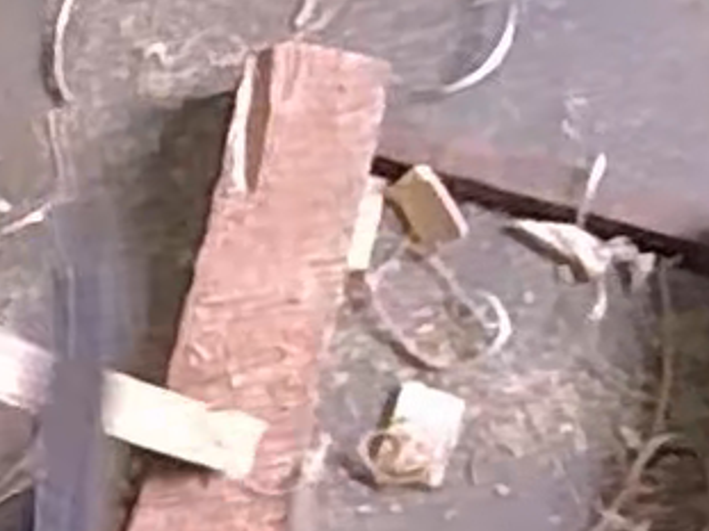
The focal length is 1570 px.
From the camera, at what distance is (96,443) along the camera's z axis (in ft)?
1.702

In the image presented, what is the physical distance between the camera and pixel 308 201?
0.601 meters

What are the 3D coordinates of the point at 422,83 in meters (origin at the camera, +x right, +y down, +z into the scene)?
(0.029, -0.079, 0.689)

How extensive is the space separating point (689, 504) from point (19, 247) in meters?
0.279

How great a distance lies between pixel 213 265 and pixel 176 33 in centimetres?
13.5

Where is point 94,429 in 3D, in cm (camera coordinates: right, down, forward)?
(-8.6, 5.5, 51.9)

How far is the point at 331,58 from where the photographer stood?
0.626 meters

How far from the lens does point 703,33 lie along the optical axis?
0.724m

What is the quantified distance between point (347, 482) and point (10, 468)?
13.1 centimetres

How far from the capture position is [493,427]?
63.7cm

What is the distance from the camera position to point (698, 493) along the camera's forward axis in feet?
2.091

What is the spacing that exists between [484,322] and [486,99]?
10.1 cm

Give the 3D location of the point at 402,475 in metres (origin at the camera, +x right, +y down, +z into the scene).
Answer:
(0.017, 0.081, 0.620)

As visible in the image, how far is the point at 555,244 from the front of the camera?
2.186 feet

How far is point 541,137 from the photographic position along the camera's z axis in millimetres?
681

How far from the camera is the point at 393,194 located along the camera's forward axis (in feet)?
2.155
